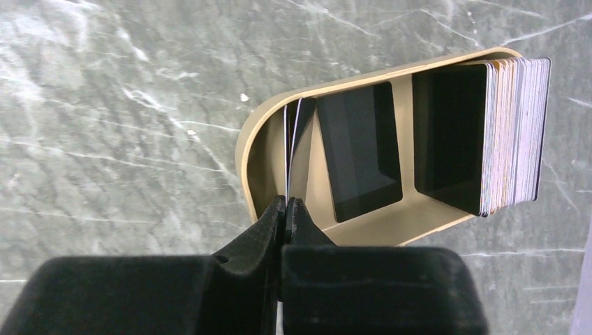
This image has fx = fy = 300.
depth of the spot at pixel (16, 235): 153 mm
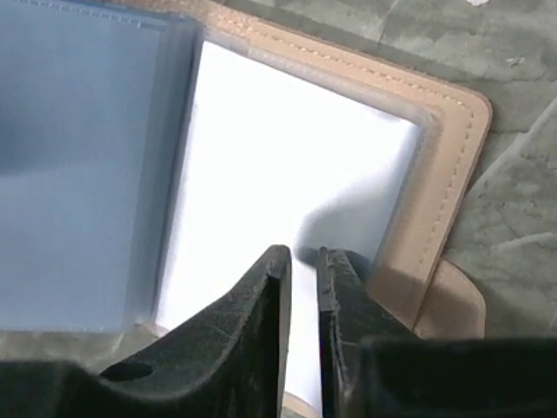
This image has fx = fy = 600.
depth of the spot at pixel (447, 247): 143 mm
